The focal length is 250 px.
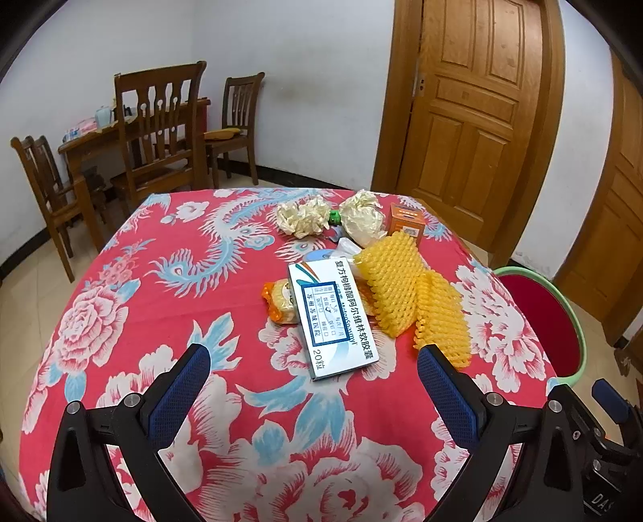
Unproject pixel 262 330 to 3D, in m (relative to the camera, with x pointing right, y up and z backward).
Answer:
(-0.045, -0.047, -0.204)

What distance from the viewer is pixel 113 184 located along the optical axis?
0.904 metres

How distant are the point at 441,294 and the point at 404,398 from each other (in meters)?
0.096

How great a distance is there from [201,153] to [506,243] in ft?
5.984

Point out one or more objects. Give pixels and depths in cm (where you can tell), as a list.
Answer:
- red floral tablecloth (160, 304): 21.1 cm
- orange snack wrapper (277, 300): 20.5 cm
- wooden side table (93, 140)
- small orange box (406, 220): 28.9 cm

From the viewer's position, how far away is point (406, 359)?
19.1 cm

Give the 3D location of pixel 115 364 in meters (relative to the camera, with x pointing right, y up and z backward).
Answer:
(-0.174, -0.078, -0.153)

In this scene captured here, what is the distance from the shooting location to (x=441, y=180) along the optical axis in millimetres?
1408

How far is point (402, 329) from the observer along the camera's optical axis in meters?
0.199

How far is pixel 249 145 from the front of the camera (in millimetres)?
1626

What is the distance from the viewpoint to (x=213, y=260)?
0.270m

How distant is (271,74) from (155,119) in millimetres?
1084

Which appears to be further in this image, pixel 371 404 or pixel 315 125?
pixel 315 125

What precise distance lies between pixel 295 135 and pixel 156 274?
1655mm

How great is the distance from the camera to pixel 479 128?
3.480 ft

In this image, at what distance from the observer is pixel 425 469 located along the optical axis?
0.390 feet

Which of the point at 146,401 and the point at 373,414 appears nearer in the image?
the point at 146,401

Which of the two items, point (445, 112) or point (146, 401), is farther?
point (445, 112)
